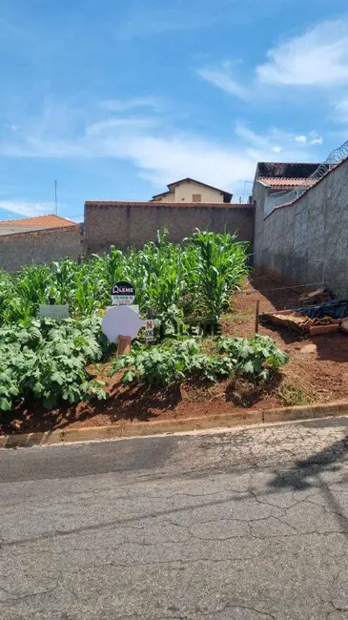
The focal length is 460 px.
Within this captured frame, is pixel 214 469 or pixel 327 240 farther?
pixel 327 240

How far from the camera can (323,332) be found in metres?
7.38

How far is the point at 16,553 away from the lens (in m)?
2.94

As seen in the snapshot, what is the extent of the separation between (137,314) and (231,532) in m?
4.33

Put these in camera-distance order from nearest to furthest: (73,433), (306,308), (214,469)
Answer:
(214,469) < (73,433) < (306,308)

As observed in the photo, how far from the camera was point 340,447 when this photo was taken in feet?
14.0

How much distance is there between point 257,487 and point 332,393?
7.86 feet

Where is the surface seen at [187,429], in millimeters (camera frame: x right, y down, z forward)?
(153, 1374, 5246)

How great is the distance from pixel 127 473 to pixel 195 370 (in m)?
2.11

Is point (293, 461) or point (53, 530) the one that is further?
point (293, 461)

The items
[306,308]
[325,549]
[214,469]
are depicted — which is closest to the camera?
[325,549]

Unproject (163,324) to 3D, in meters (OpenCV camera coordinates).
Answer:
(-0.18, 0.25, 7.83)

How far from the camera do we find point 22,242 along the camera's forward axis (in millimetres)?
20672

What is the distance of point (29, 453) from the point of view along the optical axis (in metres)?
4.91

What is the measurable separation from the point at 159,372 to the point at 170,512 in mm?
2386

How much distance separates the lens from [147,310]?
7.99m

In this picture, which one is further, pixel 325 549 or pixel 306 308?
pixel 306 308

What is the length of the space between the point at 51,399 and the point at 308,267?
24.5 ft

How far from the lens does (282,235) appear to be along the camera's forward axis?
14.0 m

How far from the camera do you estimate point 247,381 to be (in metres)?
5.80

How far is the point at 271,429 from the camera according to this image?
498 cm

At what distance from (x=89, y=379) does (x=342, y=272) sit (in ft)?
17.2

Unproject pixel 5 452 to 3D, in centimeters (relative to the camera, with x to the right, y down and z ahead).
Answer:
(-184, 156, 499)
